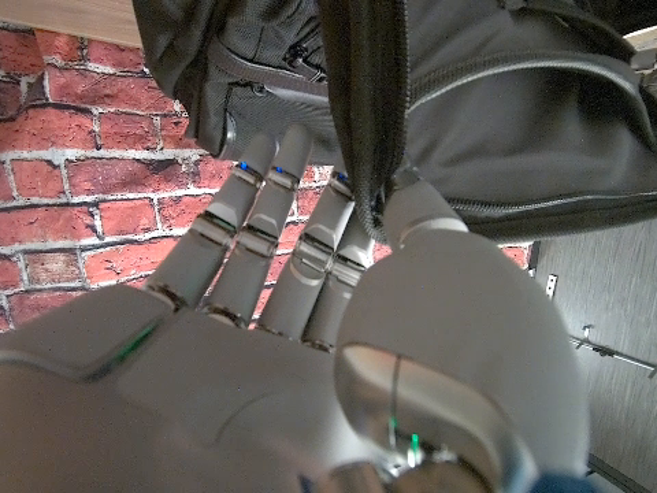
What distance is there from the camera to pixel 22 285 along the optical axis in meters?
0.51

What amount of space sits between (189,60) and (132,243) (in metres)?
0.43

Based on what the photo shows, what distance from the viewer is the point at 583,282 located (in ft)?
5.91

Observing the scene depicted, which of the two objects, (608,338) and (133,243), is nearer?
(133,243)

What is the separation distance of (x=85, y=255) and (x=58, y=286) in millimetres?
78

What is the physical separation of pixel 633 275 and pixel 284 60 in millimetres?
2095

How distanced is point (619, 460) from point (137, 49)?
2.62m

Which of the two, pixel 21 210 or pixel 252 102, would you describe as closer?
pixel 252 102

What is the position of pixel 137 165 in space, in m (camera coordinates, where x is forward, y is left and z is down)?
(0.538, 0.347, -0.136)

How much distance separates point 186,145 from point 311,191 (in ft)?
0.90

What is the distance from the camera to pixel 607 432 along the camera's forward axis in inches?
67.81

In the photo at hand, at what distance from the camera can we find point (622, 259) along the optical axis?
1.64m

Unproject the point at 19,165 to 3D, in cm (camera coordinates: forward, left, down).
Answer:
(47.7, 50.8, -12.4)

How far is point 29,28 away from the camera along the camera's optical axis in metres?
0.49

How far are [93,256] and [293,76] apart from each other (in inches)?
19.44

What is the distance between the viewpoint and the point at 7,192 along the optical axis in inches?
19.11

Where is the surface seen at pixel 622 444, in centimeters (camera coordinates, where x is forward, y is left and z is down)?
(167.0, -154.9, 97.1)

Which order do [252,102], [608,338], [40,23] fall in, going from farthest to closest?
[608,338] > [40,23] > [252,102]

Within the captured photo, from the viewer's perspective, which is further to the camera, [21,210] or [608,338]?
[608,338]

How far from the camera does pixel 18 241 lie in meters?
0.50

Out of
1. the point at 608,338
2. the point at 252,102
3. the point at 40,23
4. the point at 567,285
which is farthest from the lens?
the point at 567,285

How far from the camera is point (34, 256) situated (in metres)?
0.50

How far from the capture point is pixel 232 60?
0.697ft
